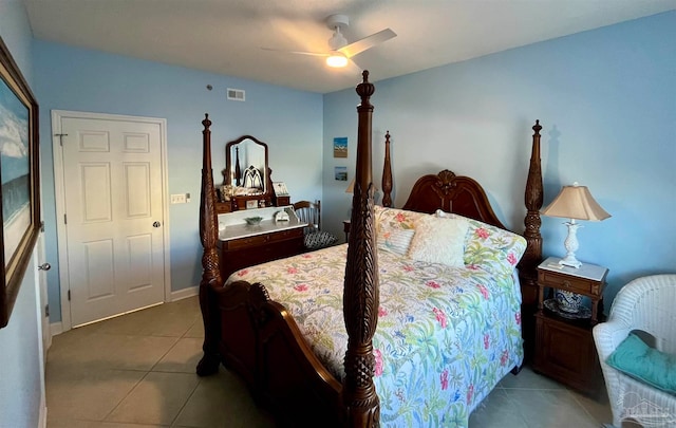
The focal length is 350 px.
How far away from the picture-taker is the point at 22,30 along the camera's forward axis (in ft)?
7.20

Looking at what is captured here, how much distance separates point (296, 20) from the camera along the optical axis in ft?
7.91

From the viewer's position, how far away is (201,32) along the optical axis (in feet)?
8.79

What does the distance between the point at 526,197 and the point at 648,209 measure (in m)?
0.75

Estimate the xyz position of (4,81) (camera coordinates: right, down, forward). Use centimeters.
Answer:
(-107, -42, 111)

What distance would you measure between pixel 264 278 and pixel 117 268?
206 centimetres

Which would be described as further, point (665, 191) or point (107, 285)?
point (107, 285)

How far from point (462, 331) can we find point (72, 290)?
3.46 metres

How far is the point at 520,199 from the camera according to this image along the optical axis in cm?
308

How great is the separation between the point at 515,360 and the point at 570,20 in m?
2.47

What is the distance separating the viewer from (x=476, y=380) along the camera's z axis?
2.15 meters

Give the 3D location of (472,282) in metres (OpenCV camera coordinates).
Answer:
(0.93, 0.47, 2.39)

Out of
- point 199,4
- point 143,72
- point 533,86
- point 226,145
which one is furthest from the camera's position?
point 226,145

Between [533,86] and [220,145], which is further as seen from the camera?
[220,145]

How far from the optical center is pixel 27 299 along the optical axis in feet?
5.40

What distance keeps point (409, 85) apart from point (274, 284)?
107 inches

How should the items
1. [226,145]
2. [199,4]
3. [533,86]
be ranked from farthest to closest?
1. [226,145]
2. [533,86]
3. [199,4]

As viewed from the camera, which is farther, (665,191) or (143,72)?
(143,72)

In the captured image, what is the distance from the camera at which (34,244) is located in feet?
5.41

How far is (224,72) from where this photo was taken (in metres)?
3.85

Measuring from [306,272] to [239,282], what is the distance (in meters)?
0.53

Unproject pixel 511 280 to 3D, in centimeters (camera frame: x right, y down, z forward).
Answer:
(132, 51, 263)

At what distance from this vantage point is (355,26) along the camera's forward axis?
8.24ft
